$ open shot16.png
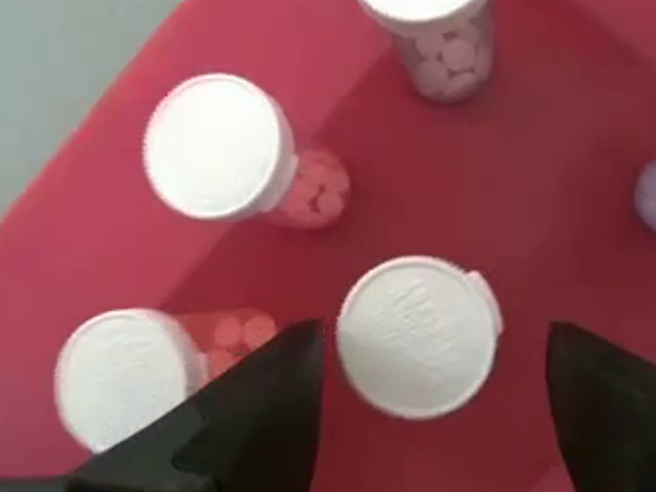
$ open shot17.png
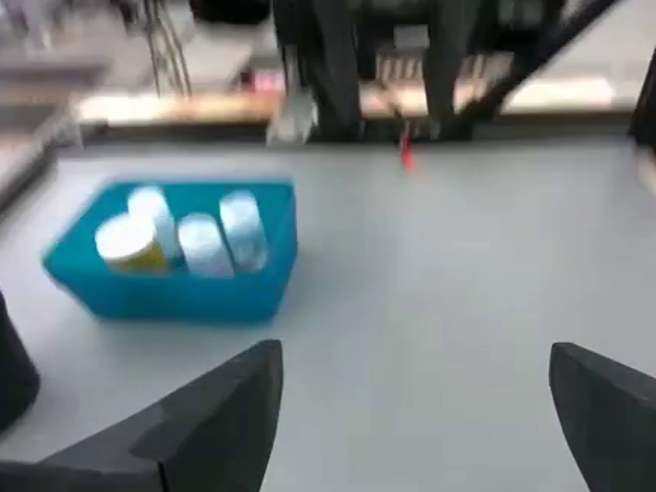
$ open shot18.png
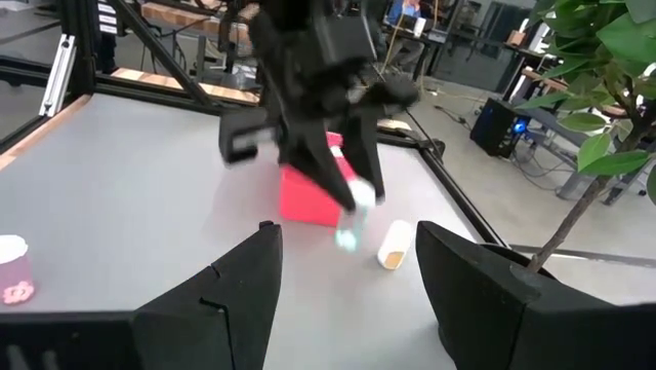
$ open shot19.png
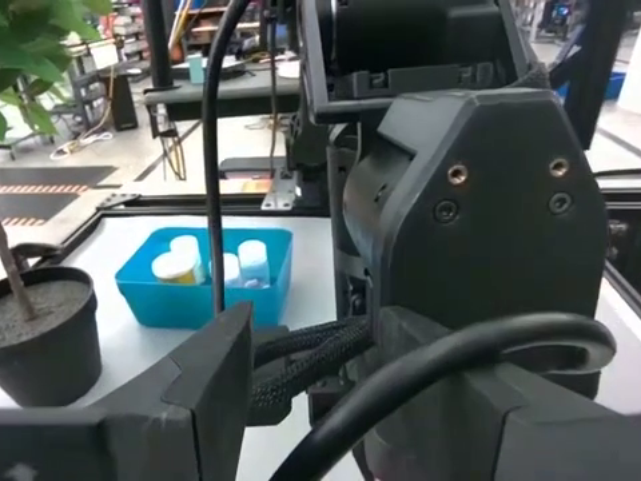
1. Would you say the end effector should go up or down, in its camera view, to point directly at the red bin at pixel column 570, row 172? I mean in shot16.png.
up
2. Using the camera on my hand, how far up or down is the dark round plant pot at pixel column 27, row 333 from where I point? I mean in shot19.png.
down: 5.6 inches
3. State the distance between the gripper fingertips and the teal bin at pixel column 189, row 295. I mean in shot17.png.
approximately 12.0 inches
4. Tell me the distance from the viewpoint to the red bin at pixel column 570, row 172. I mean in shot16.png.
approximately 6.4 inches
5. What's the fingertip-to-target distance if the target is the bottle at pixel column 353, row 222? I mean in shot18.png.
approximately 7.3 inches
